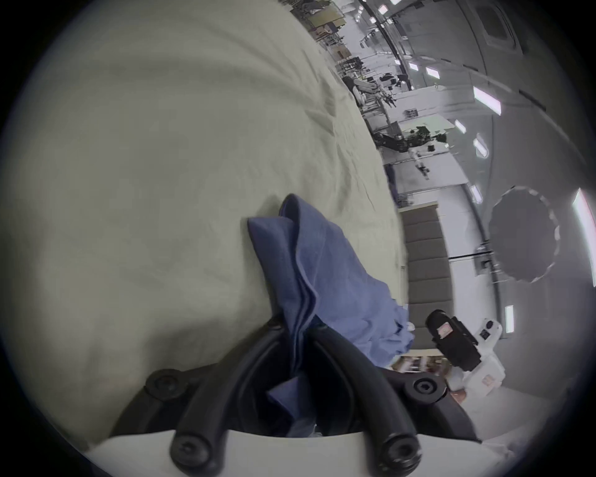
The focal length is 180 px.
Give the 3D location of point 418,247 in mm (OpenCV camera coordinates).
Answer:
(912, 61, 1132)

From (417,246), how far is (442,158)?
2815 millimetres

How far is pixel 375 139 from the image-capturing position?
2258 millimetres

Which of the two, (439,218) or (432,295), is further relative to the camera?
(439,218)

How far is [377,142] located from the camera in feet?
7.459

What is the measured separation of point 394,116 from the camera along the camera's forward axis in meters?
4.187

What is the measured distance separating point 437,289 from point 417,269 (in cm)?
21.6

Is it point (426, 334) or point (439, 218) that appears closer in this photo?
point (426, 334)

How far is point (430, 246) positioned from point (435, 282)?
28.3cm

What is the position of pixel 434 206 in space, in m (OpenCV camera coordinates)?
(1.156, -0.279, 1.186)

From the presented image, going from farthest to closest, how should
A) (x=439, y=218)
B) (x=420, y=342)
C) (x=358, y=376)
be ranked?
(x=439, y=218) → (x=420, y=342) → (x=358, y=376)

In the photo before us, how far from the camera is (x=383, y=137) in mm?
2224

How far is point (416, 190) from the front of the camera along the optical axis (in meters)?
2.492

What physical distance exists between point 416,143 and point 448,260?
204.1 centimetres

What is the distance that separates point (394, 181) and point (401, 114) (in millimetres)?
5333

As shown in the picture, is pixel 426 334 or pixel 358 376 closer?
pixel 358 376

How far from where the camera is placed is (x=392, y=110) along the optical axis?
4.100m

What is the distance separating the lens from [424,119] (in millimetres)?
2921

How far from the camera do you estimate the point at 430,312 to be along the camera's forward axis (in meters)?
0.877

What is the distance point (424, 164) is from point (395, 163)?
64.4cm

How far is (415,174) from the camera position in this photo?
2.675 meters

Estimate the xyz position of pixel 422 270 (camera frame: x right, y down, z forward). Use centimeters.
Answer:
(88.0, 22.2, 103.9)

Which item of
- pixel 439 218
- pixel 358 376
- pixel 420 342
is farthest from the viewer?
pixel 439 218
